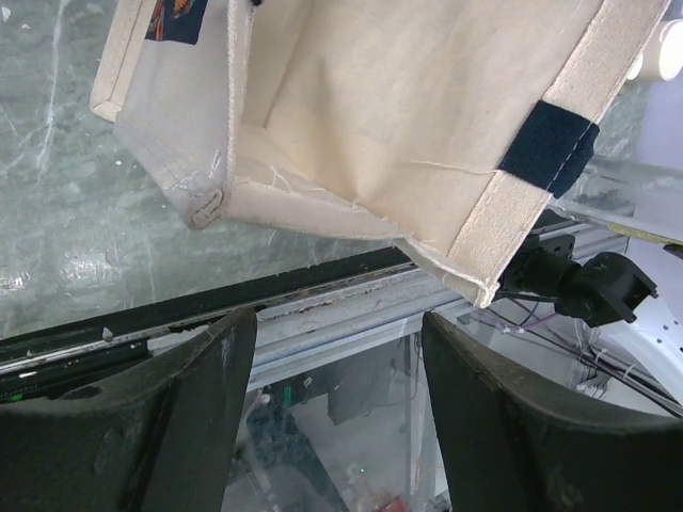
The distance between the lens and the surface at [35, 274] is 12 inches.
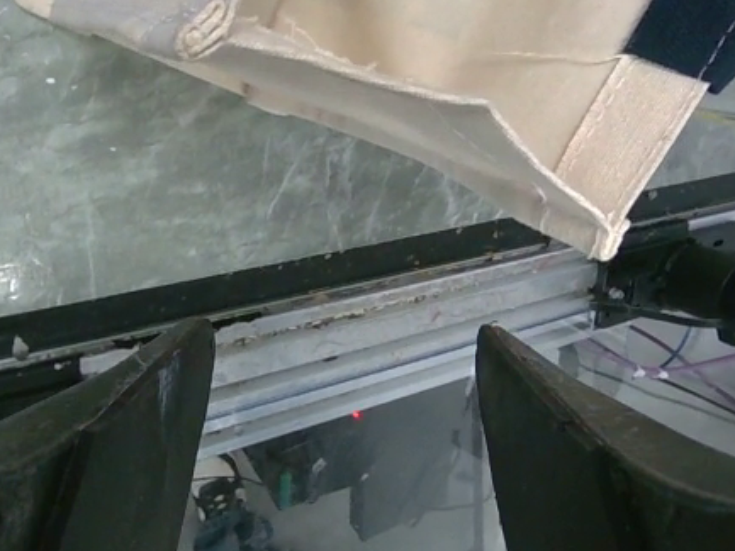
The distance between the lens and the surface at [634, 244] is 23 inches.
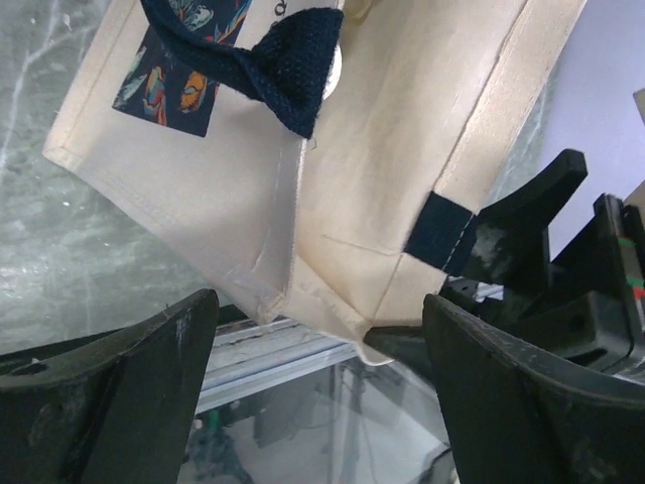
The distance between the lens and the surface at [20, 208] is 11 inches.
